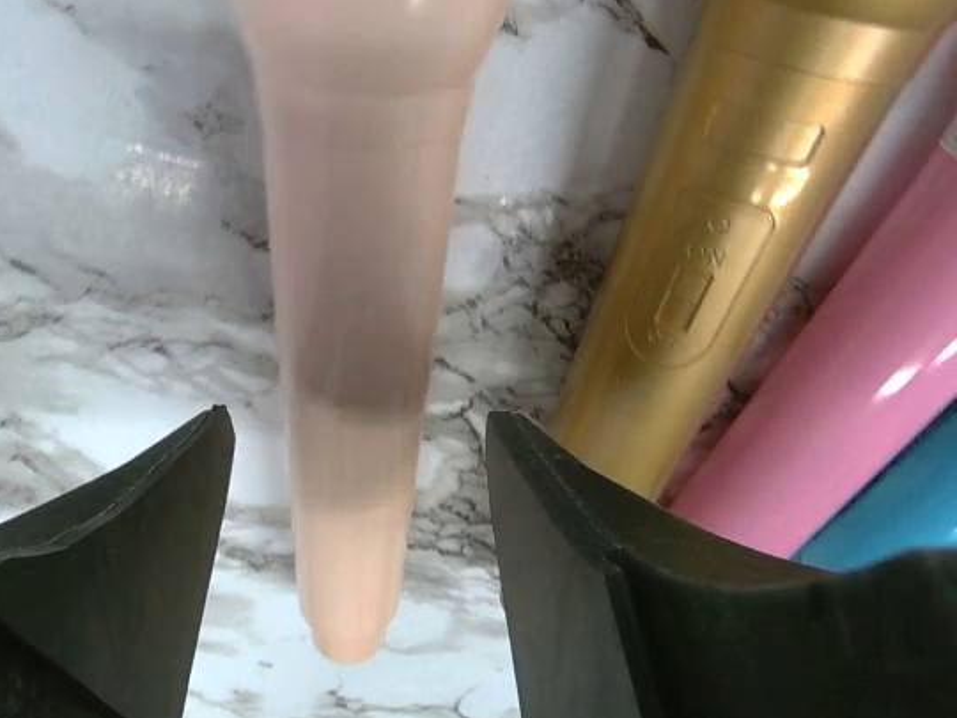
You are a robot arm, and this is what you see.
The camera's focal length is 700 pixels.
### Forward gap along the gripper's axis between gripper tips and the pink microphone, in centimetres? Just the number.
1.0

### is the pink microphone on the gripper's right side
Yes.

